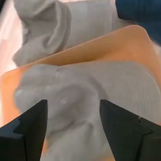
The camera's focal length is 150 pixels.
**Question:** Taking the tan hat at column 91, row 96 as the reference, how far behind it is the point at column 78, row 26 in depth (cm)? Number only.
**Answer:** 10.2

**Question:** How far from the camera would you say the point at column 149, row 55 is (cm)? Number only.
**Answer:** 23.2

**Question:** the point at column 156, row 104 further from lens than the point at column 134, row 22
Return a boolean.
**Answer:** false

